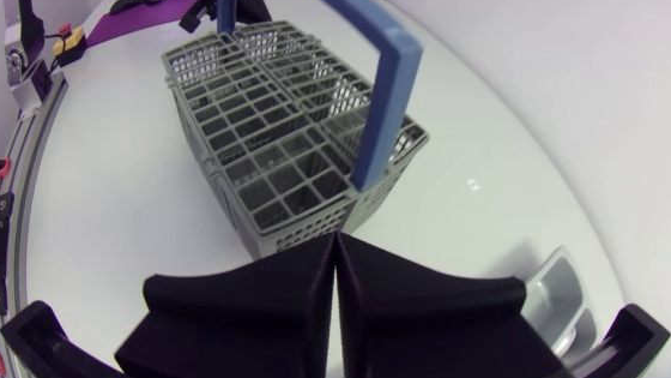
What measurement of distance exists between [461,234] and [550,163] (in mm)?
321

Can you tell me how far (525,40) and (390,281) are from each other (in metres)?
0.604

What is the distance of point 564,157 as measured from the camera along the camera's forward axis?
0.406 metres

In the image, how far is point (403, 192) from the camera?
317mm

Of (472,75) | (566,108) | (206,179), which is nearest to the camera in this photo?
(206,179)

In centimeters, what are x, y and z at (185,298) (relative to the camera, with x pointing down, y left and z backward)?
(1.8, 2.5, -3.7)

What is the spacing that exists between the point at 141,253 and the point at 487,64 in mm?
712

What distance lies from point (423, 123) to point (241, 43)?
0.945 ft

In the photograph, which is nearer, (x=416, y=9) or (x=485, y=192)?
(x=485, y=192)

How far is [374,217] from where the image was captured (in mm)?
292

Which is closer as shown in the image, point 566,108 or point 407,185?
point 407,185

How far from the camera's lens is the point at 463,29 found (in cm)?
52.9

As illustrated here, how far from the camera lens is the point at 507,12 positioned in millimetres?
403

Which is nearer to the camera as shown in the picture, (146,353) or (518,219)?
(146,353)

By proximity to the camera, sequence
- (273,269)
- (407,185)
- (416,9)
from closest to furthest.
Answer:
(273,269), (407,185), (416,9)

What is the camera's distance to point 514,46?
42.8 cm

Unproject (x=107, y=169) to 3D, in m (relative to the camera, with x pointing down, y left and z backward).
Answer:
(-0.016, 0.284, -0.250)

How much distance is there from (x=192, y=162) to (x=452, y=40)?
648mm

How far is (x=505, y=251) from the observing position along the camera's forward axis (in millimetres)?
297

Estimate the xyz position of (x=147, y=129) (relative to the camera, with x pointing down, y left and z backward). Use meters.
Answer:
(-0.074, 0.250, -0.294)

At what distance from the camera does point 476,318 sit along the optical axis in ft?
0.128

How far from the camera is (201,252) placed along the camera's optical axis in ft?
0.772

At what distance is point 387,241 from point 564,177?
0.445 meters
